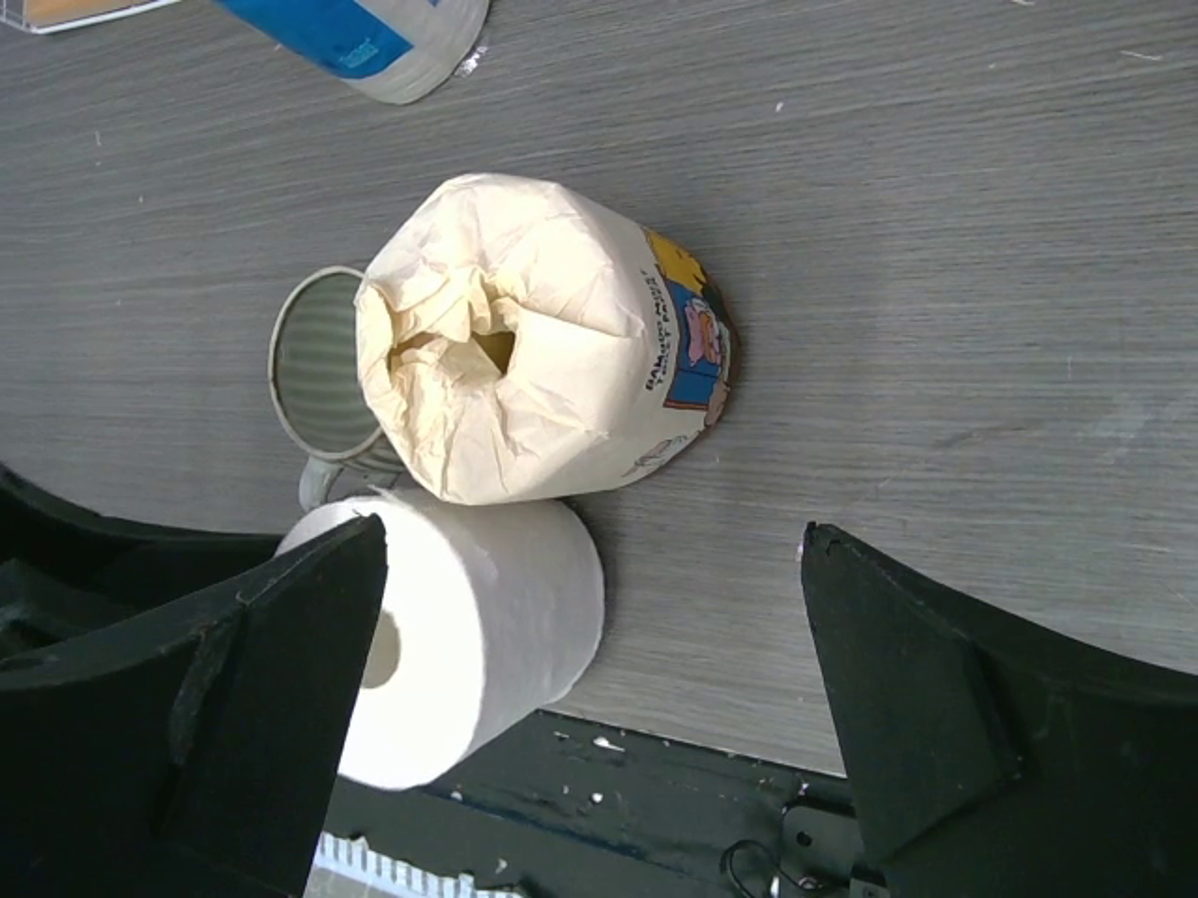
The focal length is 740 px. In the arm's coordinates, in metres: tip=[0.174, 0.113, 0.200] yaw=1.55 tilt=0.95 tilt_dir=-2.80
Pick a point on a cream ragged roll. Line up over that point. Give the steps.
Cream ragged roll: pixel (534, 337)
Spot straight below the gripper: (782, 486)
Gap right in the image ≈ -0.054 m
Gap up in the image ≈ 0.052 m
Image right, in the arm's axes = (cos(yaw), sin(yaw)) = (cos(1.55), sin(1.55)) = (0.021, 1.000)
Image up, in the arm's axes = (-sin(yaw), cos(yaw)) = (-1.000, 0.021)
Move = gap right * image right + gap up * image up = -0.054 * (0.021, 1.000) + 0.052 * (-1.000, 0.021) = (-0.053, -0.053) m
Target = tip + move = (0.174, 0.113) + (-0.053, -0.053) = (0.121, 0.060) m
Distance to move = sqrt((-0.053)^2 + (-0.053)^2) = 0.075 m
Already lined up (within 0.02 m)? 0.075 >= 0.02, so no
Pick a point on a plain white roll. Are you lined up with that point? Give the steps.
Plain white roll: pixel (478, 637)
Spot straight below the gripper: (782, 486)
Gap right in the image ≈ -0.084 m
Gap up in the image ≈ -0.051 m
Image right, in the arm's axes = (cos(yaw), sin(yaw)) = (cos(1.55), sin(1.55)) = (0.021, 1.000)
Image up, in the arm's axes = (-sin(yaw), cos(yaw)) = (-1.000, 0.021)
Move = gap right * image right + gap up * image up = -0.084 * (0.021, 1.000) + (-0.051) * (-1.000, 0.021) = (0.049, -0.085) m
Target = tip + move = (0.174, 0.113) + (0.049, -0.085) = (0.223, 0.028) m
Distance to move = sqrt(0.049^2 + (-0.085)^2) = 0.098 m
Lined up (within 0.02 m)? 0.098 >= 0.02, so no
